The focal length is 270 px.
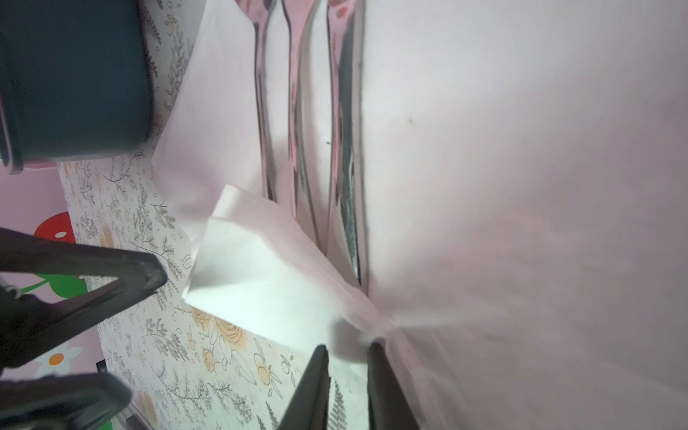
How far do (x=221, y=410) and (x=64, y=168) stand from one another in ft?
1.53

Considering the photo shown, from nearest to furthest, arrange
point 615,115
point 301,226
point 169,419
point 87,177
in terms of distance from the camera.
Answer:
point 615,115 < point 301,226 < point 169,419 < point 87,177

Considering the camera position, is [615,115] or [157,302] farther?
[157,302]

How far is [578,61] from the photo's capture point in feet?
0.17

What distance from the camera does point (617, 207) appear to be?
2.07 inches

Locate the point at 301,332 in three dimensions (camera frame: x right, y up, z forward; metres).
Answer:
(-0.017, -0.045, 0.109)

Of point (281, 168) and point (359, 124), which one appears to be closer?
point (359, 124)

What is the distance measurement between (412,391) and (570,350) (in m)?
0.05

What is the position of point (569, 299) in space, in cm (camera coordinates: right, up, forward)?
(5.1, -1.8, 6.0)

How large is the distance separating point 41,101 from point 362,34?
0.16 m

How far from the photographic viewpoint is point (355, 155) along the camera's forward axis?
8.6cm

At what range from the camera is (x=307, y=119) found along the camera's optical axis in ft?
0.32

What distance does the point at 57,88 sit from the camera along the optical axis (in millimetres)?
136

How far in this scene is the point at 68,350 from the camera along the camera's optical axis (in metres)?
0.51

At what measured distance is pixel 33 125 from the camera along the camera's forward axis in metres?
0.14

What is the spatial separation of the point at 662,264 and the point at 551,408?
0.04 meters

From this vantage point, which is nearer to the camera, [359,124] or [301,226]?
[359,124]

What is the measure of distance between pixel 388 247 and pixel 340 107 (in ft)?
0.15

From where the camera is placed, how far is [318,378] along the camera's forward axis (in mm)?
77

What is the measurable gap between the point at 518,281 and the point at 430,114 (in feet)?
0.15

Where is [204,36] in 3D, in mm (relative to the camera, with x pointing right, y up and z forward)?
(-69, 82, 130)

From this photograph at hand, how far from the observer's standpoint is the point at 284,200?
4.39 inches

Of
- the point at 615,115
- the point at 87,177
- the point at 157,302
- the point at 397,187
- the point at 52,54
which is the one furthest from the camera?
the point at 87,177
